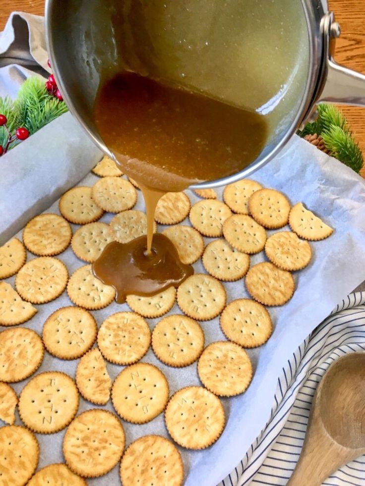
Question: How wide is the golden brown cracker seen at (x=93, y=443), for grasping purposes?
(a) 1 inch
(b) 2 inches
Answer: (b)

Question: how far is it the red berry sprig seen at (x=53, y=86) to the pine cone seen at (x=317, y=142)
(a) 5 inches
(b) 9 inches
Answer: (b)

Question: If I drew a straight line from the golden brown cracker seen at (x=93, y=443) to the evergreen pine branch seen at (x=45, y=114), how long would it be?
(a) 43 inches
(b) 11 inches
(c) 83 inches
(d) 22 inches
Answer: (b)

